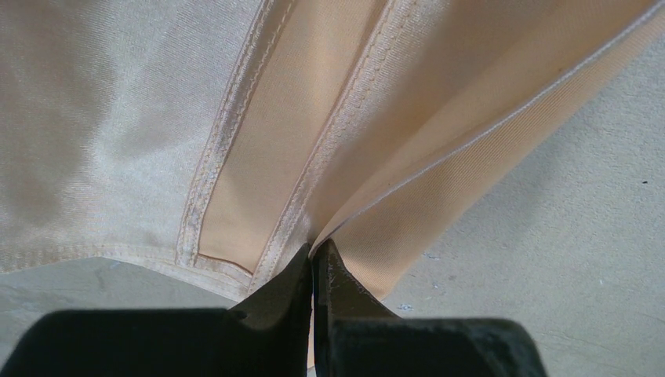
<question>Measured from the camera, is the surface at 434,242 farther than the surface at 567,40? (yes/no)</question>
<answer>yes</answer>
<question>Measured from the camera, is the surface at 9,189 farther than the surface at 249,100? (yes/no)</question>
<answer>yes</answer>
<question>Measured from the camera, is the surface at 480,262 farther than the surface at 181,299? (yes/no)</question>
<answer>no</answer>
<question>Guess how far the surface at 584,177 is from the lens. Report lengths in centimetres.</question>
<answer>~12.3 cm</answer>
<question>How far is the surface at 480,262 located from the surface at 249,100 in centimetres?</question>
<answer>~12.1 cm</answer>
